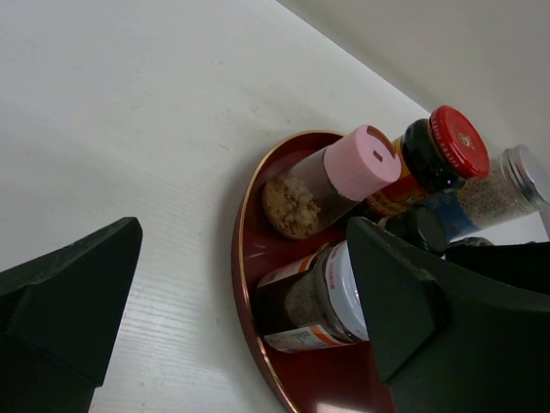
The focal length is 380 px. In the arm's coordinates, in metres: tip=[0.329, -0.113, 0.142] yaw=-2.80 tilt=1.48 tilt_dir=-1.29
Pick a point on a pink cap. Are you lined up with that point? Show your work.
Pink cap: at (362, 163)
Spot straight below the gripper: (128, 302)
Offset right in the picture ≈ 0.105 m
Offset up in the picture ≈ 0.084 m
Picture right, in the arm's axes = (cos(yaw), sin(yaw)) = (cos(-2.80), sin(-2.80)) = (-0.942, -0.335)
Picture up, in the arm's axes = (-sin(yaw), cos(yaw)) = (0.335, -0.942)
Move = offset right × picture right + offset up × picture up = 0.105 × (-0.942, -0.335) + 0.084 × (0.335, -0.942) = (-0.071, -0.114) m
Goal = tip + move = (0.329, -0.113) + (-0.071, -0.114) = (0.258, -0.227) m
Distance to move = √((-0.071)² + (-0.114)²) = 0.134 m
Lined up (within 0.02 m)? 0.134 ≥ 0.02, so no
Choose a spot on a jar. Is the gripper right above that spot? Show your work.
Jar: at (305, 197)
Spot straight below the gripper: (128, 302)
Offset right in the picture ≈ 0.106 m
Offset up in the picture ≈ 0.086 m
Picture right, in the arm's axes = (cos(yaw), sin(yaw)) = (cos(-2.80), sin(-2.80)) = (-0.942, -0.335)
Picture up, in the arm's axes = (-sin(yaw), cos(yaw)) = (0.335, -0.942)
Move = offset right × picture right + offset up × picture up = 0.106 × (-0.942, -0.335) + 0.086 × (0.335, -0.942) = (-0.071, -0.117) m
Goal = tip + move = (0.329, -0.113) + (-0.071, -0.117) = (0.258, -0.230) m
Distance to move = √((-0.071)² + (-0.117)²) = 0.137 m
Lined up (within 0.02 m)? 0.137 ≥ 0.02, so no
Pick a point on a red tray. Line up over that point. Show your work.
Red tray: at (333, 379)
Spot straight below the gripper: (128, 302)
Offset right in the picture ≈ 0.171 m
Offset up in the picture ≈ -0.033 m
Picture right, in the arm's axes = (cos(yaw), sin(yaw)) = (cos(-2.80), sin(-2.80)) = (-0.942, -0.335)
Picture up, in the arm's axes = (-sin(yaw), cos(yaw)) = (0.335, -0.942)
Move = offset right × picture right + offset up × picture up = 0.171 × (-0.942, -0.335) + (-0.033) × (0.335, -0.942) = (-0.172, -0.026) m
Goal = tip + move = (0.329, -0.113) + (-0.172, -0.026) = (0.157, -0.139) m
Distance to move = √((-0.172)² + (-0.026)²) = 0.174 m
Lined up already (within 0.02 m)? 0.174 ≥ 0.02, so no
